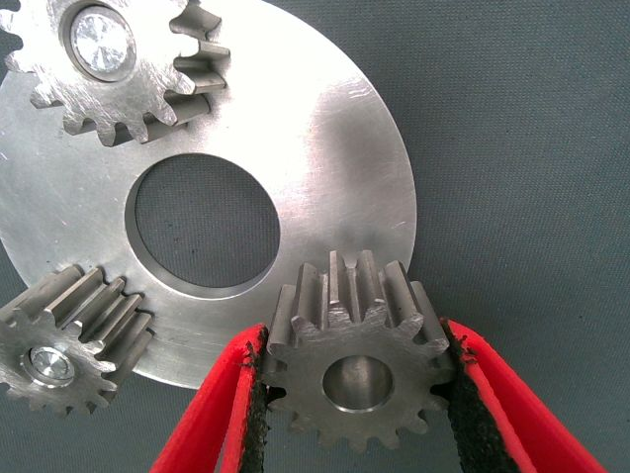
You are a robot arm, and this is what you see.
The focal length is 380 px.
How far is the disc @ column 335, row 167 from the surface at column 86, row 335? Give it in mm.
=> Roughly 90 millimetres
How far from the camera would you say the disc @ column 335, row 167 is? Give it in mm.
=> Roughly 115 millimetres
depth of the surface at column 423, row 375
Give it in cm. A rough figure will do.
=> Roughly 8 centimetres
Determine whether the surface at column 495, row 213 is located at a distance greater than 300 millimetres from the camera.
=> No
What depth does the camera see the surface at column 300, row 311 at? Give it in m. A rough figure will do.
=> Roughly 0.08 metres
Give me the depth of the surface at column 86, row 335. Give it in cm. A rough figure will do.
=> Roughly 11 centimetres
